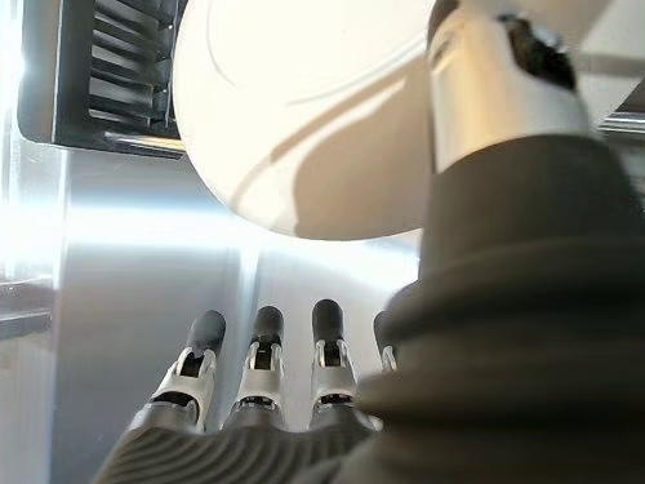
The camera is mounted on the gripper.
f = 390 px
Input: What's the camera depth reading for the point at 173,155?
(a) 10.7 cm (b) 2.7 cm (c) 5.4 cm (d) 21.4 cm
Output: (d) 21.4 cm
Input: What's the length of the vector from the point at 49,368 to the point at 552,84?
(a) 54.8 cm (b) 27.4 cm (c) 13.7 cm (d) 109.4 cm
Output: (b) 27.4 cm
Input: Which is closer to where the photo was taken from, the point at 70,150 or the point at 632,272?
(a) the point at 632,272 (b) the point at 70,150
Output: (a) the point at 632,272
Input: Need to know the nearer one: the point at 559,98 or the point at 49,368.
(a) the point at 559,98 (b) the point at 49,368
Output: (a) the point at 559,98
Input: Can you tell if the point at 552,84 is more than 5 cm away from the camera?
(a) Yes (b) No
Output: (a) Yes
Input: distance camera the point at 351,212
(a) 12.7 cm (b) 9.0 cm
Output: (a) 12.7 cm
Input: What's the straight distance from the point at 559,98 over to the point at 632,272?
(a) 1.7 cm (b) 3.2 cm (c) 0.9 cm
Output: (b) 3.2 cm
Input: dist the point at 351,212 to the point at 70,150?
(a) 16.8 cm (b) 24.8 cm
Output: (a) 16.8 cm
